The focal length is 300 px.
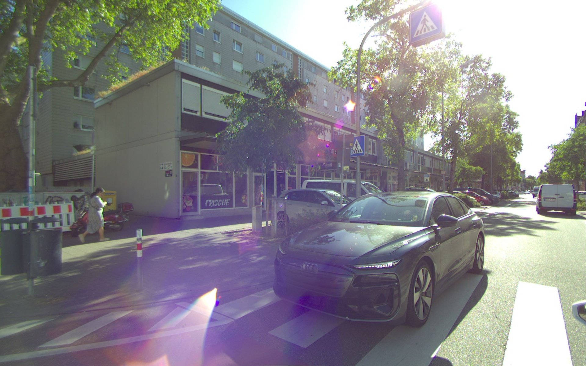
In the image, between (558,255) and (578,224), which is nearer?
(558,255)

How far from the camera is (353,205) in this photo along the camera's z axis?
523 cm

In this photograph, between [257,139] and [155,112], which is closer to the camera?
[257,139]

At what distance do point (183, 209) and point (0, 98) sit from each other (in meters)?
11.0

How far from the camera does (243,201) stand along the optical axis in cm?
1715

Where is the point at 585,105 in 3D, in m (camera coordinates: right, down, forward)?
(53.73, -14.10, 55.69)

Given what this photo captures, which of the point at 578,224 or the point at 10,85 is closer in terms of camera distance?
the point at 578,224

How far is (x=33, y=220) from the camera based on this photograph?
13.2ft

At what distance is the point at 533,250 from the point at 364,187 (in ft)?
20.7

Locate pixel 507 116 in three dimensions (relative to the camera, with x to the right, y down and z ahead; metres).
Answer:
(39.53, -12.22, 56.00)

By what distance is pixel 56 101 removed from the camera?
2647 cm

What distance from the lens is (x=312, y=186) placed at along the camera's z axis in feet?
39.7

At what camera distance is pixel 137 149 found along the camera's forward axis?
1605 centimetres

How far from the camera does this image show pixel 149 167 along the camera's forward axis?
49.9 ft

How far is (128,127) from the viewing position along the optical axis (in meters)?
16.8

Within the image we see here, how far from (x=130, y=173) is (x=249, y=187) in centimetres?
653

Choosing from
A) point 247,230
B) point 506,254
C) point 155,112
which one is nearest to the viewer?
point 506,254

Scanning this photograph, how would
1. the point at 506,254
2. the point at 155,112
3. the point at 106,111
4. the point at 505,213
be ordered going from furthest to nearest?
the point at 106,111, the point at 505,213, the point at 155,112, the point at 506,254

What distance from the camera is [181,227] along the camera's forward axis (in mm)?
10975

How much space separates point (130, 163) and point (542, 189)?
2467 centimetres

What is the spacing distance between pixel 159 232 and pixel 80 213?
229 centimetres

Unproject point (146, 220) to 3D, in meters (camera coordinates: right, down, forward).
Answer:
(-6.58, 1.49, 13.24)

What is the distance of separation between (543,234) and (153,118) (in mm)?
16627
